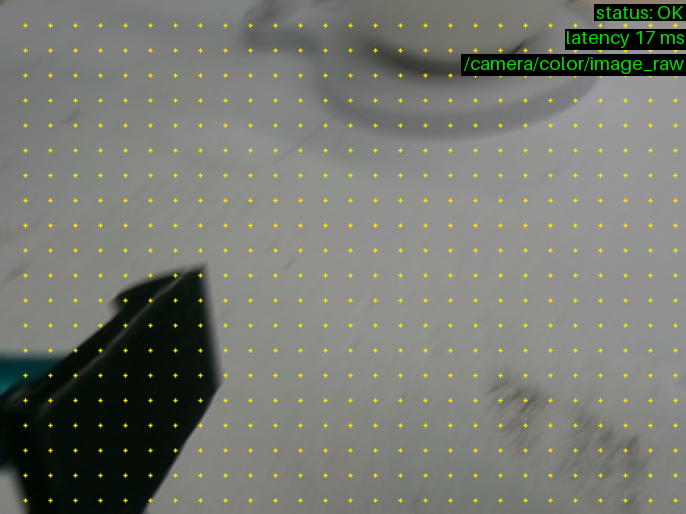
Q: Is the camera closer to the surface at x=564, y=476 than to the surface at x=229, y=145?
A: Yes.
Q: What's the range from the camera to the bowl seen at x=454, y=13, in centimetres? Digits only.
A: 24.1
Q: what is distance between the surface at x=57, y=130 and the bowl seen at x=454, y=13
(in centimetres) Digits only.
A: 25.3
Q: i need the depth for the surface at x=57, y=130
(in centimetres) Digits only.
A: 35.1
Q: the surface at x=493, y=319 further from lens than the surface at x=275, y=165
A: No.
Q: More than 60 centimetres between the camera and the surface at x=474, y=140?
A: No.
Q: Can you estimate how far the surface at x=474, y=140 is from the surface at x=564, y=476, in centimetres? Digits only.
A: 16.8
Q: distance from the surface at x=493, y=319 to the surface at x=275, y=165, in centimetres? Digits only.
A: 14.5
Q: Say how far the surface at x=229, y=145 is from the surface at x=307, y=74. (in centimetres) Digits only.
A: 8.1
